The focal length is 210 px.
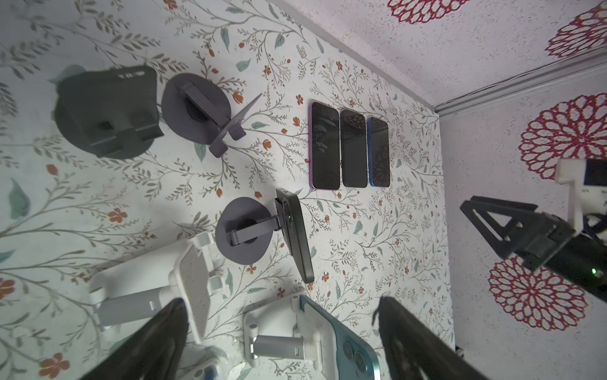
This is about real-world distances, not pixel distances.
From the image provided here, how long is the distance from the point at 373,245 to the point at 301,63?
0.371 m

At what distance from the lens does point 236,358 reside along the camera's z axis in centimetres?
27.3

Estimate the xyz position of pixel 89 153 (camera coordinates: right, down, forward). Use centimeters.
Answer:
(-19.4, -3.2, 21.0)

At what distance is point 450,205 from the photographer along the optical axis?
72.8 cm

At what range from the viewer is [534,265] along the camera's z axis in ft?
0.882

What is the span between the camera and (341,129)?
42.5 cm

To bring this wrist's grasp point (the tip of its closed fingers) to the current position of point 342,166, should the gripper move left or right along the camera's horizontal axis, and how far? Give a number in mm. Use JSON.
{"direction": "right", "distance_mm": 114}

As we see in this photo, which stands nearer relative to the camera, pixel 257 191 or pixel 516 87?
pixel 257 191

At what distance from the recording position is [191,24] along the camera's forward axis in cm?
27.8

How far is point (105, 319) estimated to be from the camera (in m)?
0.184

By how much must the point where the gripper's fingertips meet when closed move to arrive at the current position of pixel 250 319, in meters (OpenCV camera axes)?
(-0.044, 0.109, 0.184)

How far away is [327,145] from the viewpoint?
1.273 ft

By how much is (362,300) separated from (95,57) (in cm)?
52.5

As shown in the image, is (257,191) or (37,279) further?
(257,191)

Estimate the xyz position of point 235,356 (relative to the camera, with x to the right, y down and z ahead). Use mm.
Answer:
(-64, 202, 273)

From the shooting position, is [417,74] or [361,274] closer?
[361,274]

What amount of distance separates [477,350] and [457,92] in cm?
75.0

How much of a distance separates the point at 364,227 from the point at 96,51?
0.473 meters

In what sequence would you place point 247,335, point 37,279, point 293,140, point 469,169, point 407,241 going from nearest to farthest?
point 37,279 < point 247,335 < point 293,140 < point 407,241 < point 469,169

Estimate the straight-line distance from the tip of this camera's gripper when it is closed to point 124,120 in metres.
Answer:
0.198

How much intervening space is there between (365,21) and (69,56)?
0.495 metres

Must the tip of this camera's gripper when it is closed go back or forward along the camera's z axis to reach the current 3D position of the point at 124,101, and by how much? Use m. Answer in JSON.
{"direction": "forward", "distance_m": 0.068}

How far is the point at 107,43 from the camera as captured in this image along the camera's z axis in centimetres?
22.6

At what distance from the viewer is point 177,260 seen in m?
0.167

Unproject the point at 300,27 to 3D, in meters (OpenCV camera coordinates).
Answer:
(0.028, -0.277, 0.389)

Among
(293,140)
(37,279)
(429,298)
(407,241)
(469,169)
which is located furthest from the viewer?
(469,169)

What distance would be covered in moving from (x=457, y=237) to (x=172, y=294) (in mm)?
854
